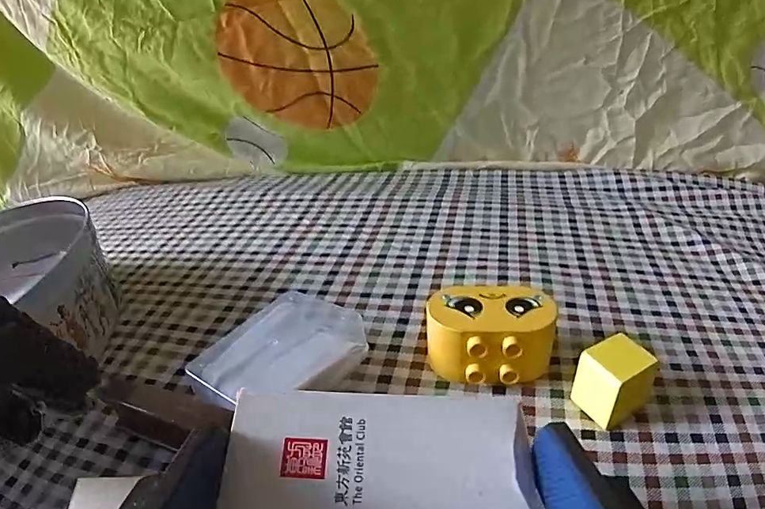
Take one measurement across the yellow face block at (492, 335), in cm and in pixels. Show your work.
True span ≈ 6.0 cm
Edge pixels: (427, 335), (555, 335)
Apparent span = 555 − 427 = 128 px
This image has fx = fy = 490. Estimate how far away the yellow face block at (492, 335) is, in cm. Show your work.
Depth = focal length × true span / apparent span = 490 × 6.0 / 128 = 23.0 cm
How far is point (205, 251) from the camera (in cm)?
37.2
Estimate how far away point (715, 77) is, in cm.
35.6
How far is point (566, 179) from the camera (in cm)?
43.3
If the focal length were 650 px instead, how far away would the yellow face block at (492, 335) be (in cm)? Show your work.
Depth = focal length × true span / apparent span = 650 × 6.0 / 128 = 30.5 cm
